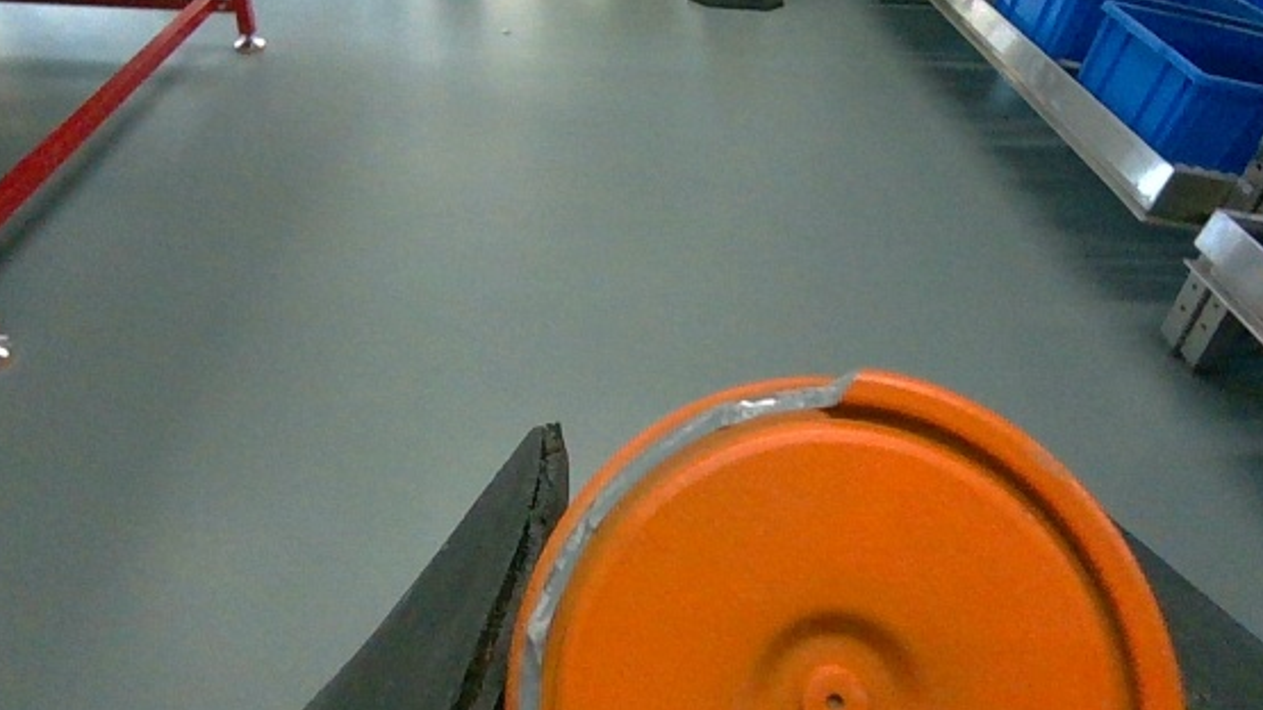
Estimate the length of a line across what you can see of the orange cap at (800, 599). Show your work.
Physical size: about 4.5 cm
Endpoints: (522, 599), (1154, 599)
Size in pixels = 1154 - 522 = 632 px
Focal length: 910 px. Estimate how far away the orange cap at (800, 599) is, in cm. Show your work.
Depth = focal length * physical size / size in pixels = 910 * 4.5 / 632 = 6.5 cm
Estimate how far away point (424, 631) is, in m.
0.069
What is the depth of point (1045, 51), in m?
2.001
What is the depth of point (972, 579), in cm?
6.4
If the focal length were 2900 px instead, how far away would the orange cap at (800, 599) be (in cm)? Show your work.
Depth = focal length * physical size / size in pixels = 2900 * 4.5 / 632 = 20.6 cm
